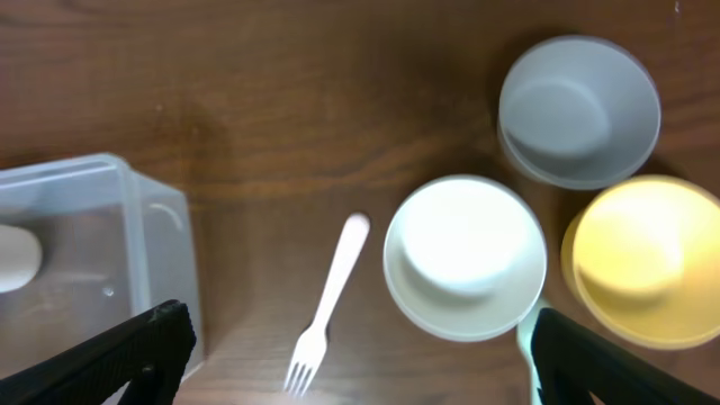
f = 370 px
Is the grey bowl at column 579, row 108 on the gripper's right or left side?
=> Right.
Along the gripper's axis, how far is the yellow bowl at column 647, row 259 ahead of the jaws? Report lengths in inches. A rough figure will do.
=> About 7 in.
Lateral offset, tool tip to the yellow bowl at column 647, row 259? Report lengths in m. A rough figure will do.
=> 0.24 m to the right.
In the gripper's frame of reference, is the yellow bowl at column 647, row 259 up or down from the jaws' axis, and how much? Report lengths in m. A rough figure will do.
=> 0.10 m down.
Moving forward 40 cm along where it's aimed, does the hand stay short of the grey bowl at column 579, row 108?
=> No.
